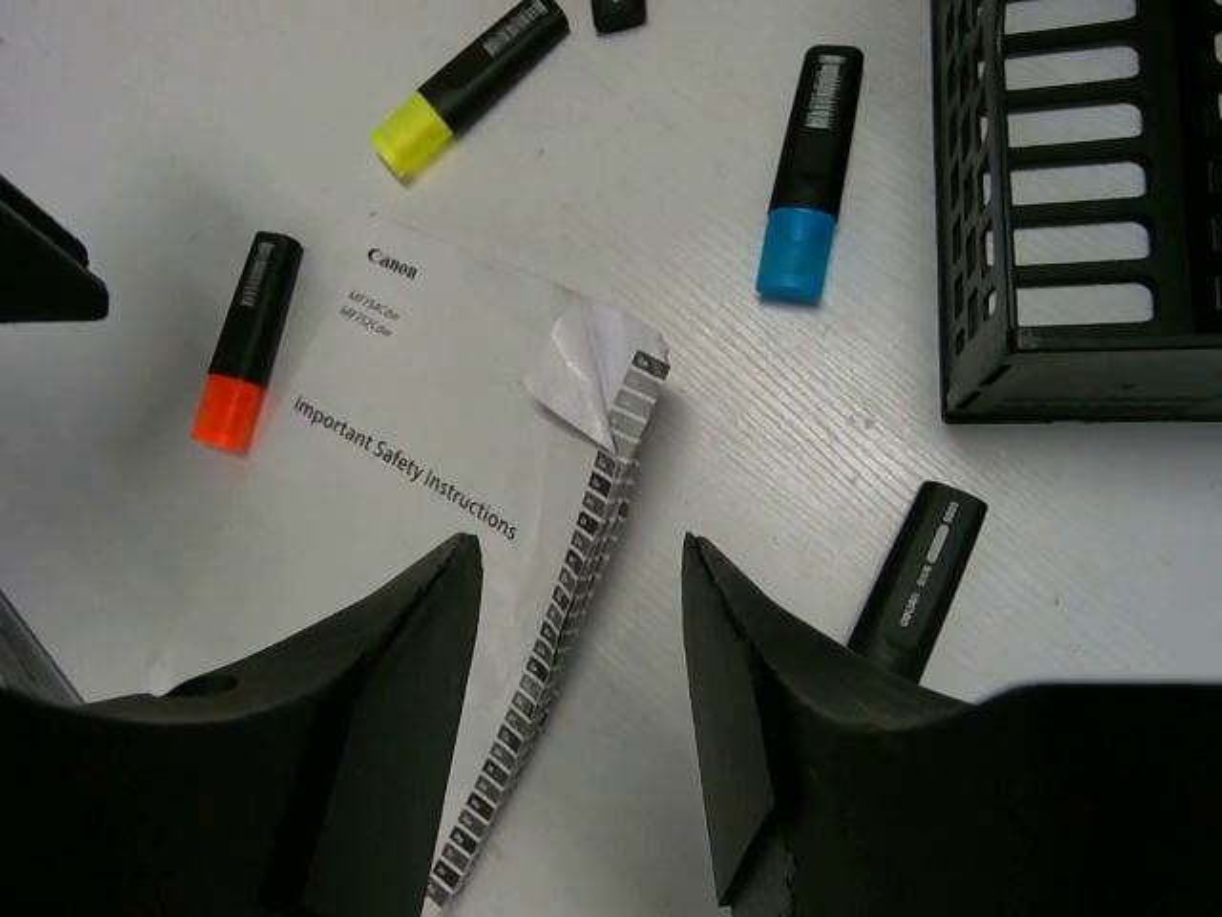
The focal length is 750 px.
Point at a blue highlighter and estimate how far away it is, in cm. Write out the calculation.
Position in the image: (806, 172)
Opposite edges: (786, 305), (834, 46)
Span in the image = sqrt((834 - 786)**2 + (305 - 46)**2) = 263 px
Real span ~ 10.7 cm
Distance = focal length * real span / span in the image = 750 * 10.7 / 263 = 30.5 cm
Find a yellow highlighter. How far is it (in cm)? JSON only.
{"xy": [468, 86], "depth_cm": 33.5}
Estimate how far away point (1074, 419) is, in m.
0.27
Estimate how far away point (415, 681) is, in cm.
9.9
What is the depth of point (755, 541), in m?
0.29
